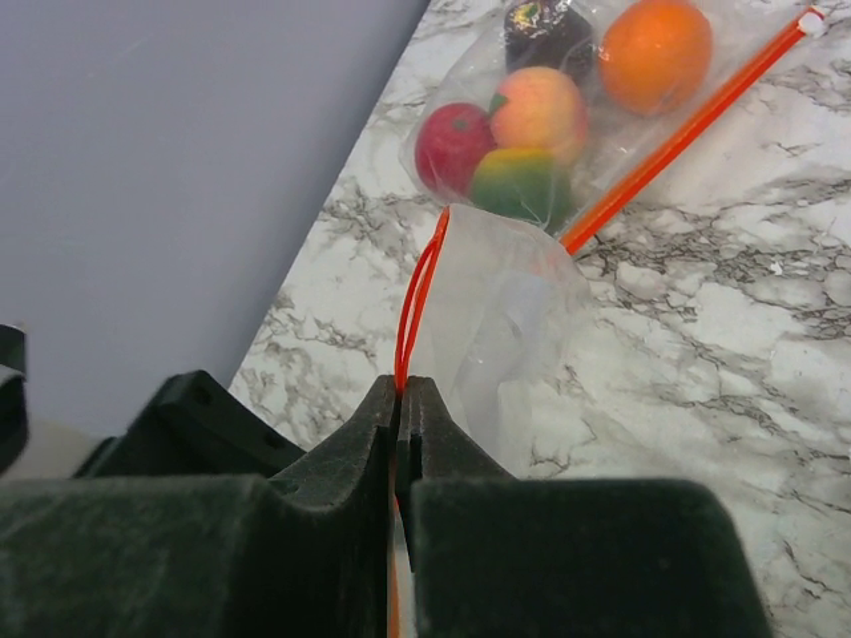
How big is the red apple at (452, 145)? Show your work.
Real size ≈ 7.8 cm
Opposite edges: (429, 187), (476, 105)
Apparent size = √((476 - 429)² + (187 - 105)²) = 95 px
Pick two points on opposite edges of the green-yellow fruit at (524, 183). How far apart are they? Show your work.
Real size ≈ 7.8 cm
Opposite edges: (477, 167), (572, 199)
Apparent size = √((572 - 477)² + (199 - 167)²) = 100 px
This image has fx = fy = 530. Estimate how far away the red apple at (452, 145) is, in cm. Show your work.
Distance = focal length × real size / apparent size = 530 × 7.8 / 95 = 43.5 cm
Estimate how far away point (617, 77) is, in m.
0.370
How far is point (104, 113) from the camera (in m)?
0.464
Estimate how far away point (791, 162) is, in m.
0.344
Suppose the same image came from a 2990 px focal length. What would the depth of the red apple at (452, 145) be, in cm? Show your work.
Distance = focal length × real size / apparent size = 2990 × 7.8 / 95 = 245.5 cm
